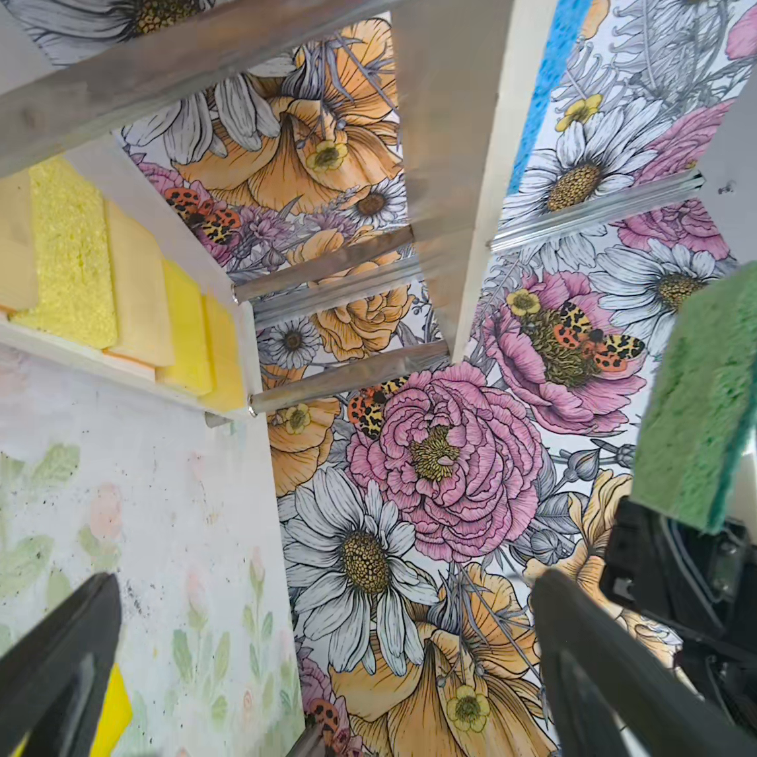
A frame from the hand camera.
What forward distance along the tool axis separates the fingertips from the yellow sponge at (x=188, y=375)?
Around 29.2 centimetres forward.
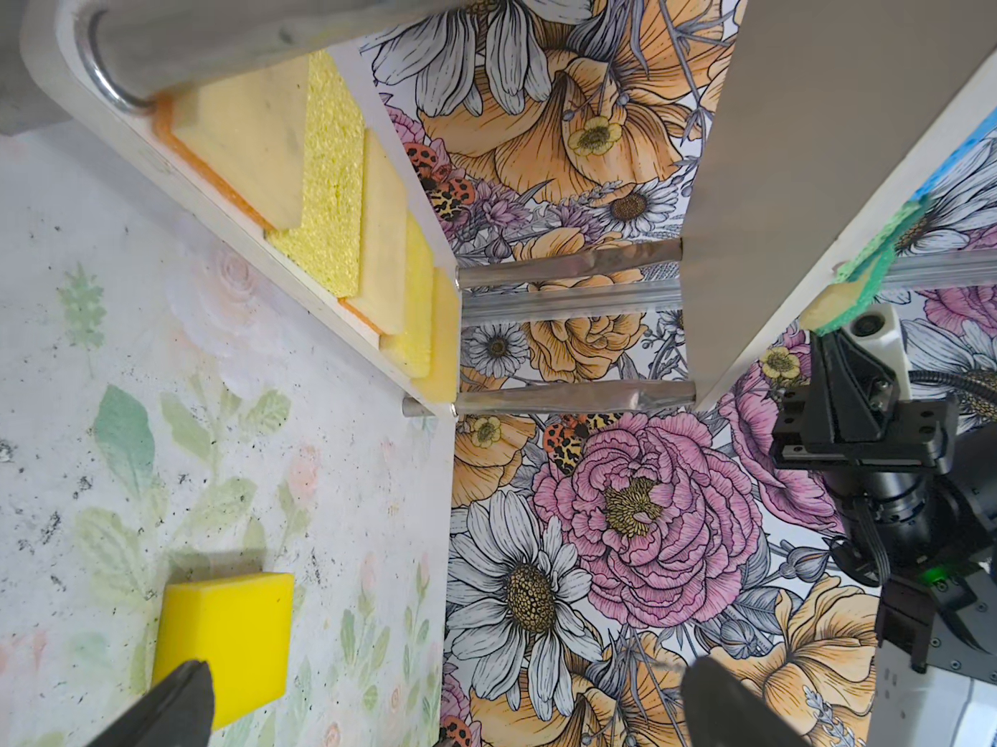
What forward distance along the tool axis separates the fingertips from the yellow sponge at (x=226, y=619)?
Around 12.8 centimetres forward.
